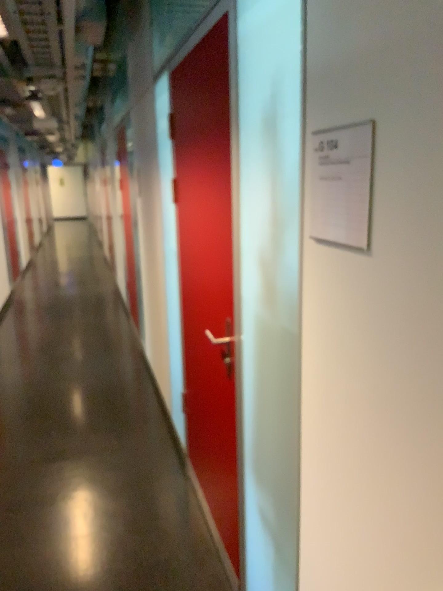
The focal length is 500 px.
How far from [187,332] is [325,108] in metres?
1.64

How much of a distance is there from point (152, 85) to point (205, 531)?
243cm

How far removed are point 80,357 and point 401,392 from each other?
423cm

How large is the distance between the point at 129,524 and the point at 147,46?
2.60 m

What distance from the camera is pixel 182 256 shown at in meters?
2.39

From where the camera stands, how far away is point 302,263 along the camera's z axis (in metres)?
1.12

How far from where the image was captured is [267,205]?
1.31 meters

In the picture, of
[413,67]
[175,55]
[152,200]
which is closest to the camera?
[413,67]

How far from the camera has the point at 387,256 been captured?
0.80m

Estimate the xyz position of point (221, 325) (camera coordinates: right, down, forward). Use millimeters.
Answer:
(4, 137, 1887)

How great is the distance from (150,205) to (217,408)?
1.58 meters

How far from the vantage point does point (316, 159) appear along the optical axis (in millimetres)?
1002

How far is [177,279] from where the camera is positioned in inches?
106

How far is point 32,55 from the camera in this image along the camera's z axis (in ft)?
9.28

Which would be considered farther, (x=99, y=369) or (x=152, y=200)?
(x=99, y=369)

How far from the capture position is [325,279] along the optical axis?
3.36 ft

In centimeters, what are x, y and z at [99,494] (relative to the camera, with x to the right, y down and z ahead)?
(-64, 108, 265)

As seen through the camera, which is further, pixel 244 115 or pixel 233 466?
pixel 233 466

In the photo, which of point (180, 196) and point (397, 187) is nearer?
point (397, 187)

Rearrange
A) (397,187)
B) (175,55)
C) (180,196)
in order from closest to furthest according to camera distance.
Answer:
(397,187) → (175,55) → (180,196)

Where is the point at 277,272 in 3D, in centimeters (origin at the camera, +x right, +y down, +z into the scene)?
(14, -4, 129)

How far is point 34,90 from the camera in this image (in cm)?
367

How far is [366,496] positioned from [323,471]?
0.61 feet
